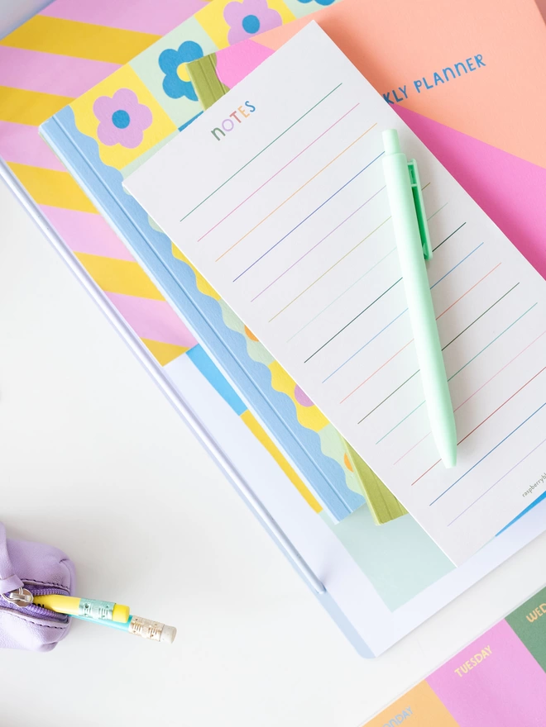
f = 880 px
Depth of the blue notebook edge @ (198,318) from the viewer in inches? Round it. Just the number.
15
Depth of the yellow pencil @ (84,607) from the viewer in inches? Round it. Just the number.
15
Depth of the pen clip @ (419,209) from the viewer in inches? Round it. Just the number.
15
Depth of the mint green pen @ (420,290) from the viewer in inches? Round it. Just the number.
14
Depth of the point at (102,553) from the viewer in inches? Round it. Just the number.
16
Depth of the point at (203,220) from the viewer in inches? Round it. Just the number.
14
